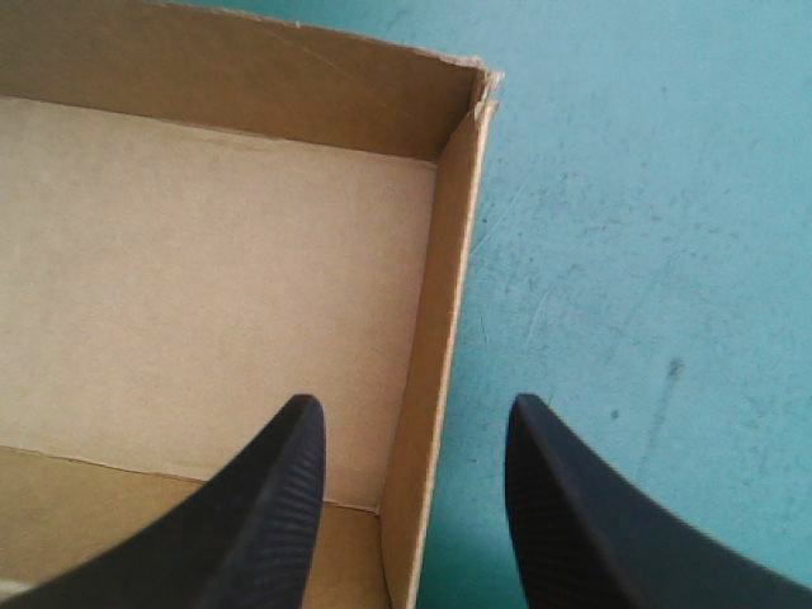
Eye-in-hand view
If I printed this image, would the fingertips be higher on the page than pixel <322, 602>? Yes.
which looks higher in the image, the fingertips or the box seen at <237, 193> In the image, the box seen at <237, 193> appears higher than the fingertips.
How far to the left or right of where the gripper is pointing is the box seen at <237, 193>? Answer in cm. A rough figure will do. 8 cm left or so.
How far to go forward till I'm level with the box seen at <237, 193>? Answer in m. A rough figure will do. Approximately 0.19 m.
